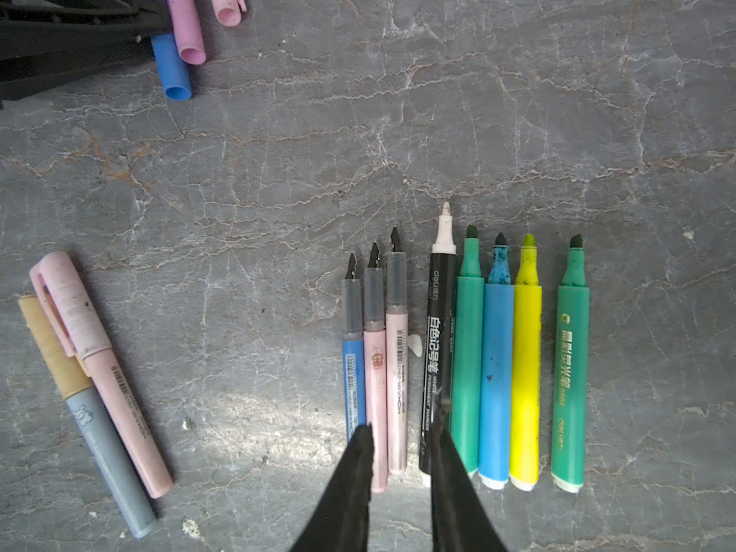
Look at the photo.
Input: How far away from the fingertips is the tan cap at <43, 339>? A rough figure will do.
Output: 20 cm
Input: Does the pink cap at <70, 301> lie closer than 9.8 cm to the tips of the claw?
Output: nope
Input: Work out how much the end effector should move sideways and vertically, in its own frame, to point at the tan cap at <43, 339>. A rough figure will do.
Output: 19 cm to the left and 2 cm down
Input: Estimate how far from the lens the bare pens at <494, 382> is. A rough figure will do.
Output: 16 cm
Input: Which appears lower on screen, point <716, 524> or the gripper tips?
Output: point <716, 524>
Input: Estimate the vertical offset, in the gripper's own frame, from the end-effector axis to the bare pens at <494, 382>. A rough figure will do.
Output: 3 cm down
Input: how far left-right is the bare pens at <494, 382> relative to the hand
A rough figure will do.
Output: 5 cm to the right
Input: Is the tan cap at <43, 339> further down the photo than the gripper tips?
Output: nope
